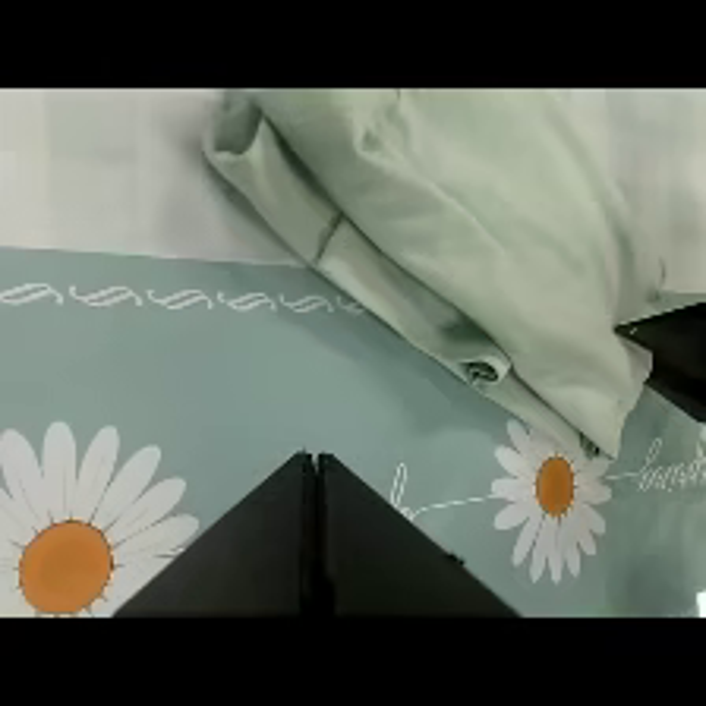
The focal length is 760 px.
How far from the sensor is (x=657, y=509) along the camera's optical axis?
0.546 meters

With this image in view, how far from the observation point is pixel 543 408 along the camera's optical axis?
0.479 meters

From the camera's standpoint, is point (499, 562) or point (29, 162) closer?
point (29, 162)

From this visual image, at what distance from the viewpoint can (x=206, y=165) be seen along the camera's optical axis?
35.0 centimetres

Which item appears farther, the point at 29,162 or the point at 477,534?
the point at 477,534

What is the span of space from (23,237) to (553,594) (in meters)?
0.371

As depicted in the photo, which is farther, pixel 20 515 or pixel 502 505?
pixel 502 505

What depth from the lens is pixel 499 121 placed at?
1.522ft

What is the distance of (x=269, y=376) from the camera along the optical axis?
0.365m

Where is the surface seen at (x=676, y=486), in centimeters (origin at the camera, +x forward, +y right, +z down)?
(56.1, 25.7, 9.0)

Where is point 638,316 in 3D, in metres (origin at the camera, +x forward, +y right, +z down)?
(0.539, 0.220, -0.035)

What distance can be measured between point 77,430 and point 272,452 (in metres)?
0.094

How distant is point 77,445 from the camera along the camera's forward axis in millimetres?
312

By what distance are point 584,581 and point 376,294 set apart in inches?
9.69

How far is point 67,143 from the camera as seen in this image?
313 millimetres

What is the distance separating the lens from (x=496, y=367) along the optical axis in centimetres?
43.3

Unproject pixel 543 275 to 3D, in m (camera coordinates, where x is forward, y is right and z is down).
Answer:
(0.479, 0.136, -0.057)

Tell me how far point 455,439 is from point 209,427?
0.155m

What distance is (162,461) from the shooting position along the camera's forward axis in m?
0.332

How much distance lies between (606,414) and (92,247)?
1.117ft

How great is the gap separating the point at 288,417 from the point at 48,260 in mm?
132
